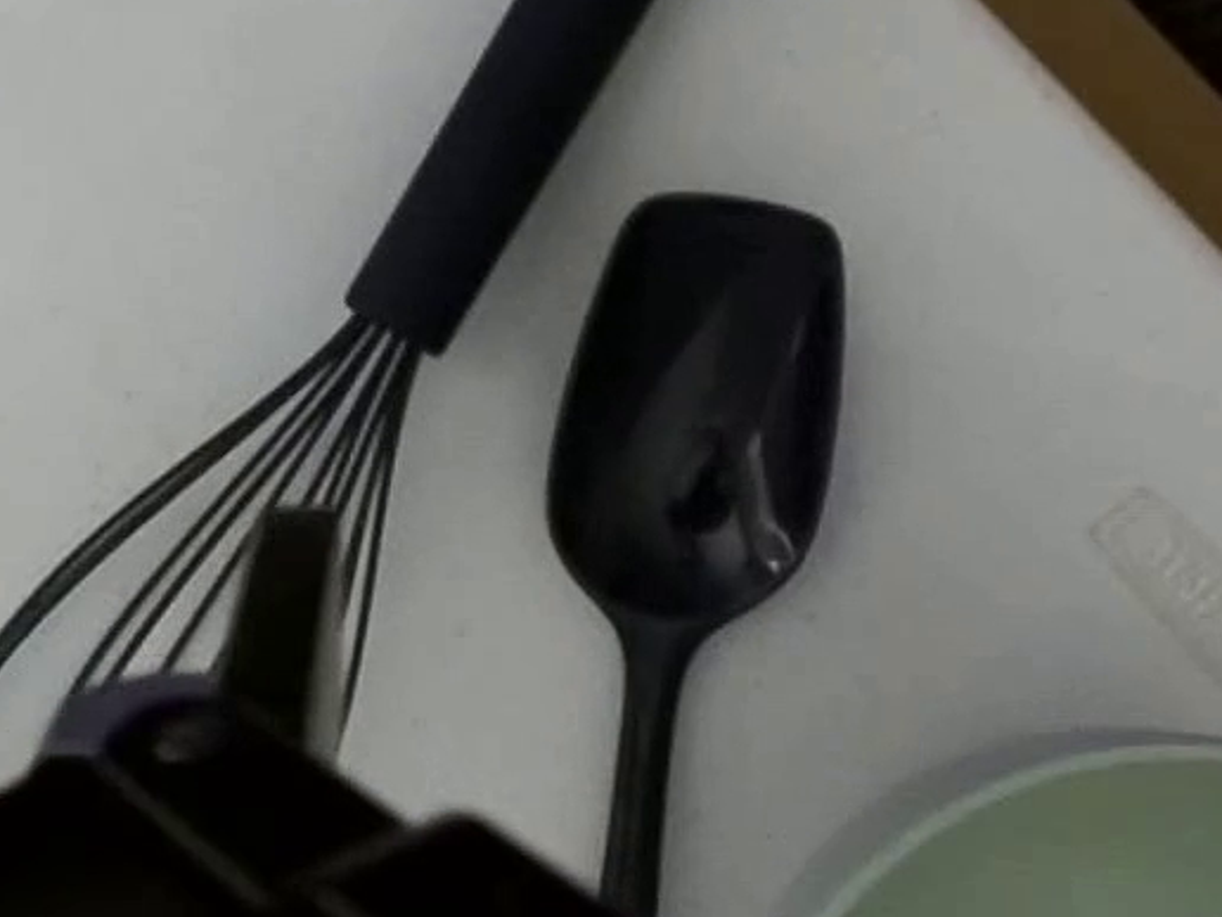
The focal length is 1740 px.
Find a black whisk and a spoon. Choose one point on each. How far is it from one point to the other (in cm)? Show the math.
Black whisk: pixel (306, 451), depth ≈ 33.9 cm
Spoon: pixel (685, 486), depth ≈ 31.1 cm
Offset across the image ≈ 7.1 cm
Depth offset = 33.9 − 31.1 = 2.8 cm
Distance = √(offset across the image² + depth offset²) = √(7.1² + 2.8²) = 7.6 cm
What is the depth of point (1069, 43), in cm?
38.2
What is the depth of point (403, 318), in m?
0.315
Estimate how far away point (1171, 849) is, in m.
0.348
